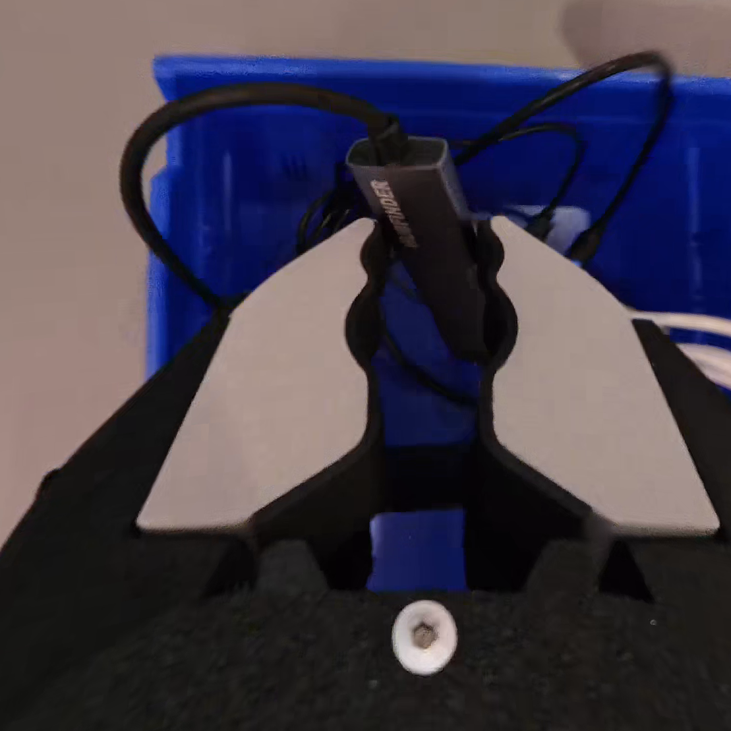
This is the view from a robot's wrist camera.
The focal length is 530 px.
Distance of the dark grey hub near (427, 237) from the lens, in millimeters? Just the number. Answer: 125
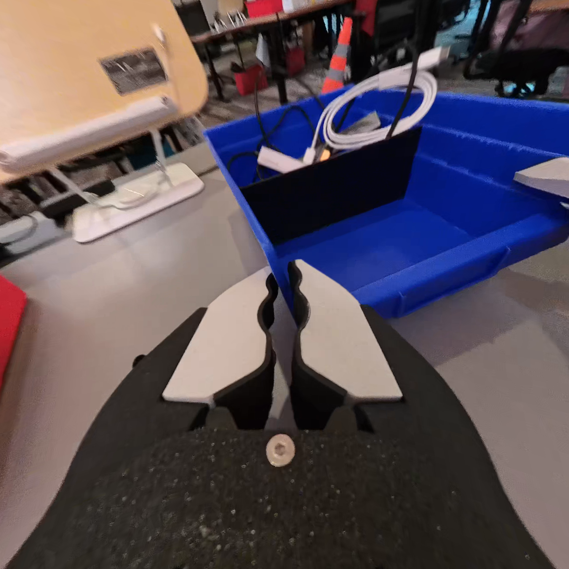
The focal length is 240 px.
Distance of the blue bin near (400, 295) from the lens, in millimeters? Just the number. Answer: 138
